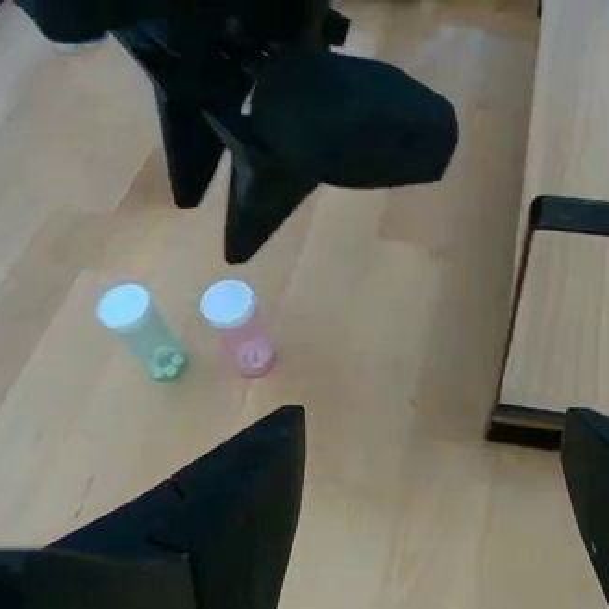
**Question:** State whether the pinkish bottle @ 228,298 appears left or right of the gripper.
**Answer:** left

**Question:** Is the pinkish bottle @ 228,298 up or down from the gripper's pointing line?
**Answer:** down

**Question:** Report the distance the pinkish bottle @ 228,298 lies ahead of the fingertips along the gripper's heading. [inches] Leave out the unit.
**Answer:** 7.6

